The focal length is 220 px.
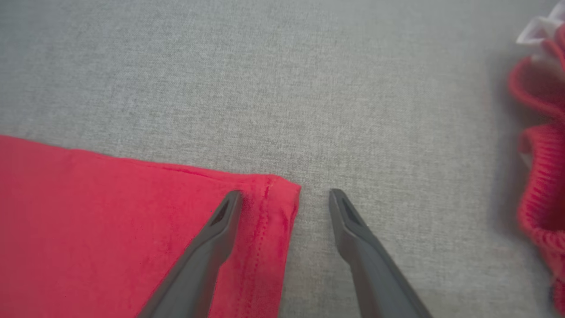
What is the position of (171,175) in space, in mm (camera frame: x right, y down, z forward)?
(-53, 0, 106)

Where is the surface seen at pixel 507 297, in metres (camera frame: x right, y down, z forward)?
(0.101, 0.054, 0.089)

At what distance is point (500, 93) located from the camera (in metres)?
0.113

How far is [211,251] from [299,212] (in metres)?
0.044

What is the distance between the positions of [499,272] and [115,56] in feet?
0.768

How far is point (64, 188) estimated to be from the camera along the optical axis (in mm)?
106

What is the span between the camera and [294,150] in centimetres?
10.9

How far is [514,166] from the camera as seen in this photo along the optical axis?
0.334 feet

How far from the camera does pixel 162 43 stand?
0.132 metres

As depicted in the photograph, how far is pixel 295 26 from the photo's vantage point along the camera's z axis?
132 millimetres

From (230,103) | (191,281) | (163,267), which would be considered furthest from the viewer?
(230,103)

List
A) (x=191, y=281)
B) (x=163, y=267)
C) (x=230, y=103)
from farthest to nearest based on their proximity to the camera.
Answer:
1. (x=230, y=103)
2. (x=163, y=267)
3. (x=191, y=281)

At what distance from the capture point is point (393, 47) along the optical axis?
124 mm

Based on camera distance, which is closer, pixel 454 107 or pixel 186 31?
pixel 454 107

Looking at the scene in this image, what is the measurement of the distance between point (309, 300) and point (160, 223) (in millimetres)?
75

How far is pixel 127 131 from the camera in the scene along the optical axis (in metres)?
0.116

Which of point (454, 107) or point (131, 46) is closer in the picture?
point (454, 107)

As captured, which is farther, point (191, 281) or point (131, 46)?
point (131, 46)

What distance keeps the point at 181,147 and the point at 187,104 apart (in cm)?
2.6

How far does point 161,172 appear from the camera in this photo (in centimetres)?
10.7

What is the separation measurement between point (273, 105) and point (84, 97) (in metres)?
0.111

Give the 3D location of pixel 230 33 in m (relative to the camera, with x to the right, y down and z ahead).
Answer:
(-0.030, -0.087, 0.133)

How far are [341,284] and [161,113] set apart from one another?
124 millimetres
